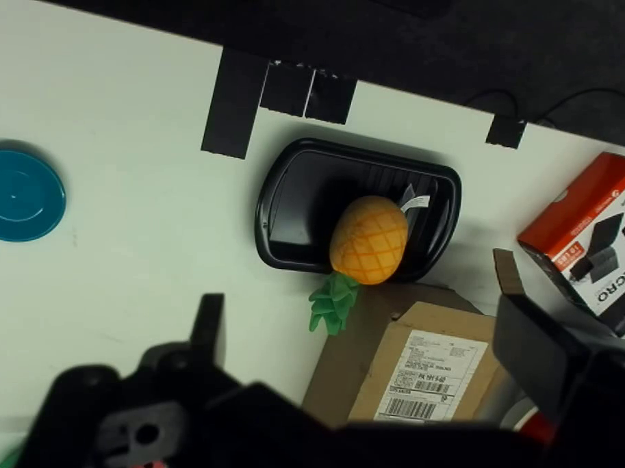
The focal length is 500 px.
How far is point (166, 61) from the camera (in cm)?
49.3
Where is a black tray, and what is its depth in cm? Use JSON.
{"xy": [324, 173], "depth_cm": 57.8}
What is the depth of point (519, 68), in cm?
144.4
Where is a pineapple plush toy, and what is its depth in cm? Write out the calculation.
Location: (370, 237)
Edges: (334, 334), (385, 198)
Span in pixels = √((385 - 334)² + (334 - 198)²) = 145 px
Actual span ≈ 16.8 cm
Distance = focal length × actual span / span in pixels = 500 × 16.8 / 145 = 57.9 cm
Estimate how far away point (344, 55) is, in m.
1.317
